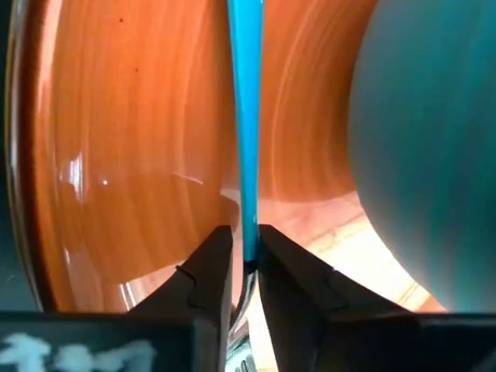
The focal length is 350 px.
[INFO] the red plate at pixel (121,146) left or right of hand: left
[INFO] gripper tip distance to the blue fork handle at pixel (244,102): 43 millimeters
